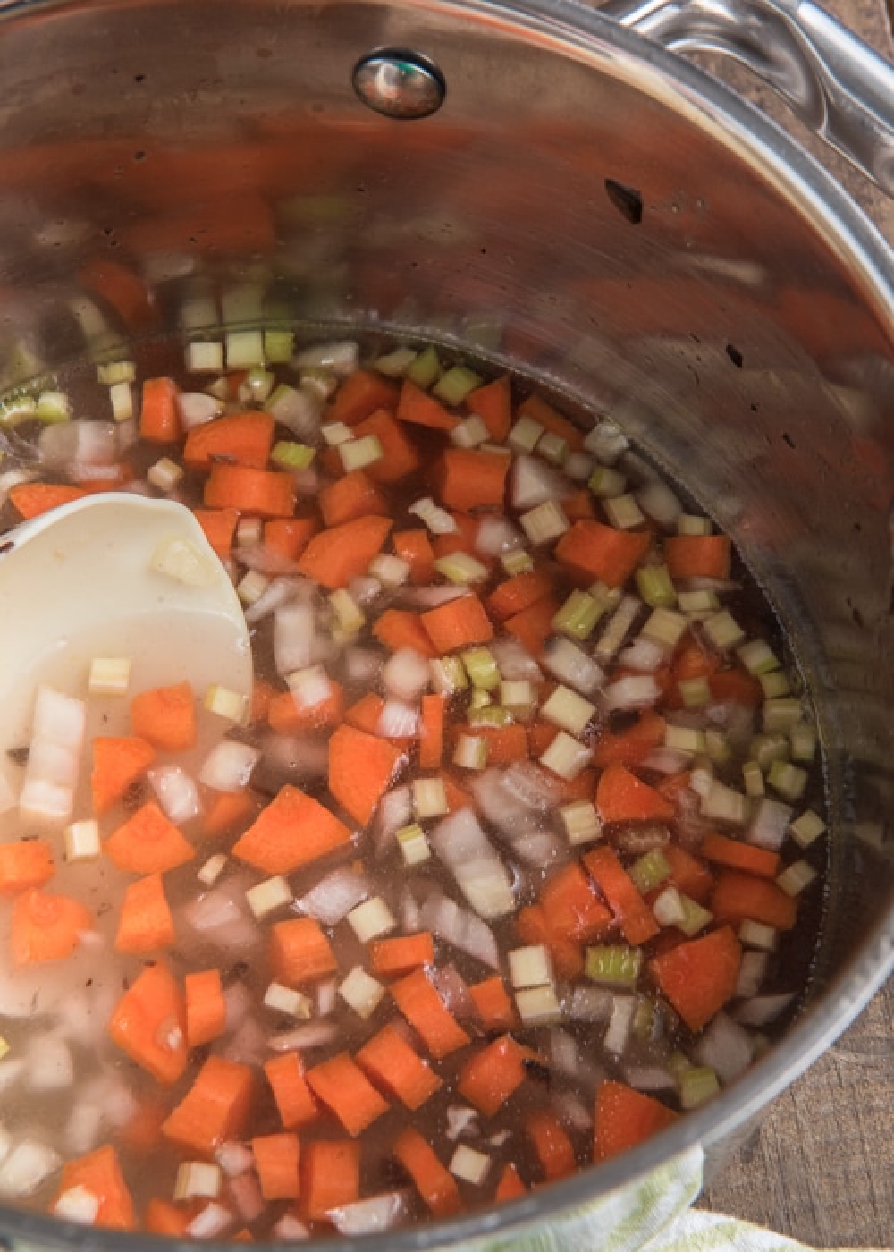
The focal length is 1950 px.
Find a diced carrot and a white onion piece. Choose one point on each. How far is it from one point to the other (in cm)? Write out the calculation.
Diced carrot: pixel (152, 1023), depth ≈ 38.0 cm
White onion piece: pixel (371, 1213), depth ≈ 36.6 cm
Offset in the image plane ≈ 5.4 cm
Depth offset = 38.0 - 36.6 = 1.4 cm
Straight-line distance = √(offset in the image plane² + depth offset²) = √(5.4² + 1.4²) = 5.6 cm
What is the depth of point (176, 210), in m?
0.431
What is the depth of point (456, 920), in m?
0.397
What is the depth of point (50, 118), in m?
0.392
